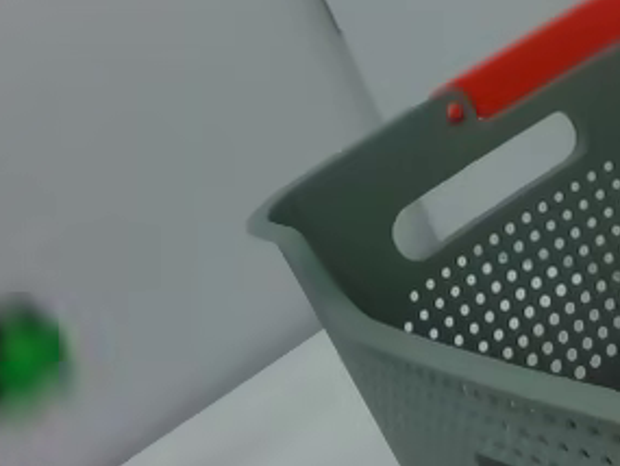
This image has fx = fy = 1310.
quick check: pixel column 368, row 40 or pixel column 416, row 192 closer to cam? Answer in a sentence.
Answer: Of pixel column 368, row 40 and pixel column 416, row 192, the camera is closer to pixel column 416, row 192.
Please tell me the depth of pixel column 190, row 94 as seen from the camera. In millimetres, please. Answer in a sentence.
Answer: Seen from the camera, pixel column 190, row 94 lies at a depth of 951 mm.
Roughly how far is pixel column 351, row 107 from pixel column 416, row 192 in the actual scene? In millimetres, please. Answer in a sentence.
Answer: Measured in 3D, the distance from pixel column 351, row 107 to pixel column 416, row 192 is 398 mm.
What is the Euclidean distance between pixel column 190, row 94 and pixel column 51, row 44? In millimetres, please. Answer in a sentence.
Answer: The segment joining pixel column 190, row 94 and pixel column 51, row 44 has a length of 105 mm.
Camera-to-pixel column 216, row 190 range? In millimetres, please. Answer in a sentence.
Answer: In this image, the depth of pixel column 216, row 190 is roughly 967 mm.
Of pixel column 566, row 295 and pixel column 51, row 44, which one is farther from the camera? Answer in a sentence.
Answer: Comparing how far pixel column 51, row 44 and pixel column 566, row 295 are from the camera, the farther is pixel column 51, row 44.
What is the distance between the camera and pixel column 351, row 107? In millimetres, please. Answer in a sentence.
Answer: The distance between the lens and pixel column 351, row 107 is 1000 mm.
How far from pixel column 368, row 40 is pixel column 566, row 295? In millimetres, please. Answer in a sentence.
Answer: The distance of pixel column 566, row 295 from pixel column 368, row 40 is about 365 mm.
